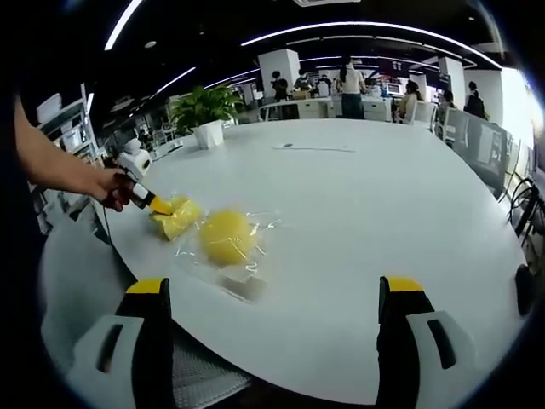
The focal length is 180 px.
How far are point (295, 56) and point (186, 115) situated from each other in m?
5.188

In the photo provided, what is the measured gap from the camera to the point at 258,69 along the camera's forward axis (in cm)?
453.0

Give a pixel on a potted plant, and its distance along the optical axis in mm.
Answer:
(204, 111), 724 mm

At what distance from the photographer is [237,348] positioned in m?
0.128

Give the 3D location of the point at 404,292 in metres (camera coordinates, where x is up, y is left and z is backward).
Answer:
(-0.049, -0.070, -0.068)

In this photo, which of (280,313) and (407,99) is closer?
(280,313)

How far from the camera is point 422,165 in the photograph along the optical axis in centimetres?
38.7

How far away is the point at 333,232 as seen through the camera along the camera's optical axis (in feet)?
0.819

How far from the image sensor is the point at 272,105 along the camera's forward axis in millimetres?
3183

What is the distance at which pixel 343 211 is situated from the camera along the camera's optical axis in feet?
0.934

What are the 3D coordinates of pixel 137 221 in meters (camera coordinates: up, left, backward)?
(-0.050, 0.355, -0.368)

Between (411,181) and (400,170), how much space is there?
0.063 metres

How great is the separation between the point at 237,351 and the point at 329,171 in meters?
0.407

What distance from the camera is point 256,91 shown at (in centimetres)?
497.9

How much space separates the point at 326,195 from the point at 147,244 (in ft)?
1.208

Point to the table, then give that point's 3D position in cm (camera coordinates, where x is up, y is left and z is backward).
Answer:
[358,221], at (-3.1, -13.2, -25.7)

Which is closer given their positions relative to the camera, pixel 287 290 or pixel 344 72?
pixel 287 290

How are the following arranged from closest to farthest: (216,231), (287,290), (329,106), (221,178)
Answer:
(287,290) < (216,231) < (221,178) < (329,106)

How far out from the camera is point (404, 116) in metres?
1.738
